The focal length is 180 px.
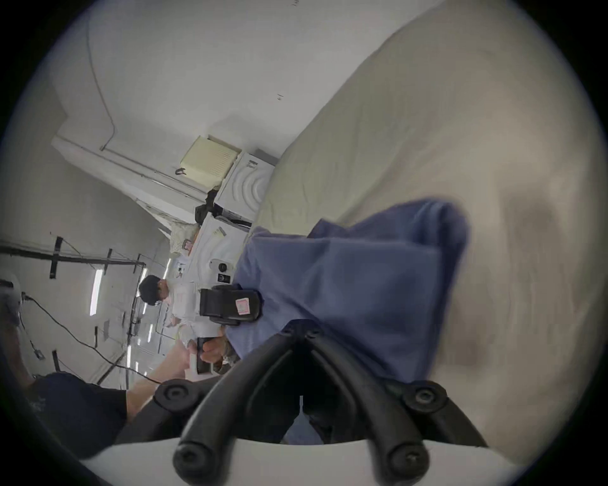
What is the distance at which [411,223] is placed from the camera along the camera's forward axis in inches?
4.64

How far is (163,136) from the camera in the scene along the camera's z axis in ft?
4.817

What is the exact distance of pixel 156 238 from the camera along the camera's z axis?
465.0 cm

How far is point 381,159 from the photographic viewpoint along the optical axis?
0.186 m

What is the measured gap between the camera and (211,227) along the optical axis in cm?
120.6

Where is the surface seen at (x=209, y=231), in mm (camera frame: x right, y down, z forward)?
(-689, -85, 1199)

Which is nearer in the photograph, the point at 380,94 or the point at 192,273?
the point at 380,94

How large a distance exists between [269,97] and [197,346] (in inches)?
53.61

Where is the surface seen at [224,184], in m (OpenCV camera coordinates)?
(-0.628, -0.461, 1.282)

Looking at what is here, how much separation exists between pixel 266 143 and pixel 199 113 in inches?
27.84

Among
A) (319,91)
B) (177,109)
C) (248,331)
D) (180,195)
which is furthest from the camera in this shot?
(180,195)

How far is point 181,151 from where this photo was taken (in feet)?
5.710

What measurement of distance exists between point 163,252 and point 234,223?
5.364 m

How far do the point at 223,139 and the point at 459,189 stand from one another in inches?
74.77

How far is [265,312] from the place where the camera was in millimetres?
184

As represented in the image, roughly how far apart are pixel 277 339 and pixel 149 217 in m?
6.631

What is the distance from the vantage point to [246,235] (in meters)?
1.313

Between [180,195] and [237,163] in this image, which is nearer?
[237,163]

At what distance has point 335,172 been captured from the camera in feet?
0.945

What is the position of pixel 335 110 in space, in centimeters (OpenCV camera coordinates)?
(10.5, -44.5, 49.2)

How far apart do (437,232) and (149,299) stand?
1.419 meters

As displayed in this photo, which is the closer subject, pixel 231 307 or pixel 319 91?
pixel 231 307

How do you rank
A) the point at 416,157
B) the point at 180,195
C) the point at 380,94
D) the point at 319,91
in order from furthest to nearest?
the point at 180,195, the point at 319,91, the point at 380,94, the point at 416,157
